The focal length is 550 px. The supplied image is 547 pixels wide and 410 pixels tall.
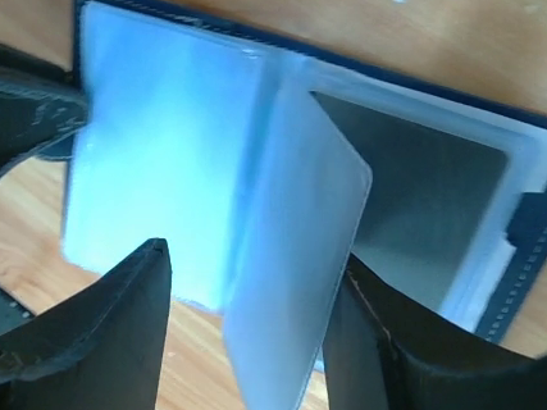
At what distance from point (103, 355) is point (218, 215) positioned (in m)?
0.100

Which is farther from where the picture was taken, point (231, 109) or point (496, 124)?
point (231, 109)

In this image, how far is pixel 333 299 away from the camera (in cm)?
12.1

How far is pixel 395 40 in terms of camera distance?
0.474 feet

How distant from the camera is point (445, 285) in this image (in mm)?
164

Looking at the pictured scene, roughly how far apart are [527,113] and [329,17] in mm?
56

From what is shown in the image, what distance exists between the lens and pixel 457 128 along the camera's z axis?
0.478 ft

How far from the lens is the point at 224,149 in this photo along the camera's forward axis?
0.169m

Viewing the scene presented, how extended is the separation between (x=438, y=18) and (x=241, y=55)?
5.4 cm

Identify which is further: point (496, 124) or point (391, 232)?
point (391, 232)

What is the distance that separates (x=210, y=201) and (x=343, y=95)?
0.183 ft

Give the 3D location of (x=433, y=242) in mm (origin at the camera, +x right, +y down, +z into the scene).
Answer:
(45, 11, 160)

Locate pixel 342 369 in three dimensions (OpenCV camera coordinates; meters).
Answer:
(0.013, 0.031, 0.106)

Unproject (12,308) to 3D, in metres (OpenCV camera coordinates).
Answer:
(-0.126, 0.050, 0.259)

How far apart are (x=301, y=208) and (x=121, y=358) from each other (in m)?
0.064

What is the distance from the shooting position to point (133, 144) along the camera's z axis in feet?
0.582

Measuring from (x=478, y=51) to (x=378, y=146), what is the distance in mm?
35

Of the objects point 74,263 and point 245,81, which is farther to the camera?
point 74,263

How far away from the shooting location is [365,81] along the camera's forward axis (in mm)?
150

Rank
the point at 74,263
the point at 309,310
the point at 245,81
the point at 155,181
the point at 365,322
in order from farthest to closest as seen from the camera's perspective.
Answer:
the point at 74,263 → the point at 155,181 → the point at 245,81 → the point at 309,310 → the point at 365,322

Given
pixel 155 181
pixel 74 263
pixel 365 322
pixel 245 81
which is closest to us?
pixel 365 322

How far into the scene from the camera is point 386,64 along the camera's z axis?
14.8 cm

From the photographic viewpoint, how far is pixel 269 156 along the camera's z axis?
165 mm
